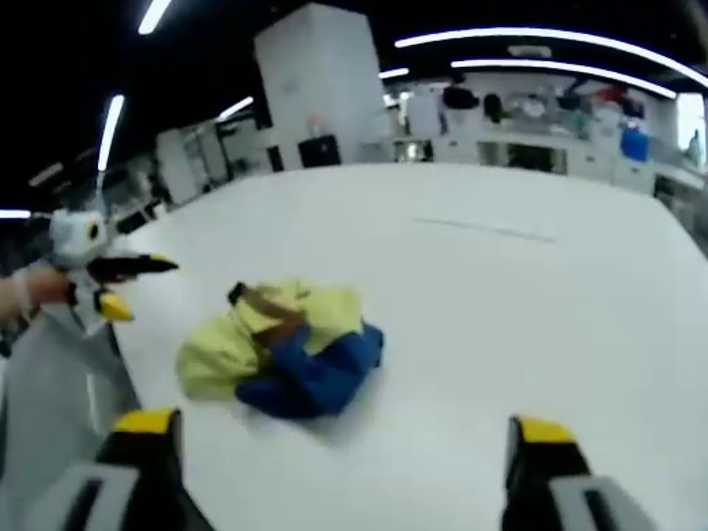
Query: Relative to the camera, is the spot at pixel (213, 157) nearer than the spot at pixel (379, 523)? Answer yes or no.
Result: No
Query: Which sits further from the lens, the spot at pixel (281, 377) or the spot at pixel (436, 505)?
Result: The spot at pixel (281, 377)
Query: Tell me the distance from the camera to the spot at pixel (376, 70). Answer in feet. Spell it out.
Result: Ten feet
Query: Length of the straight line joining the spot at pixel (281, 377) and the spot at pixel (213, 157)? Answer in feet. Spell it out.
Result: Twenty-one feet
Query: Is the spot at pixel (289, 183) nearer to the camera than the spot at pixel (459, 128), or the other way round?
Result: The spot at pixel (289, 183)
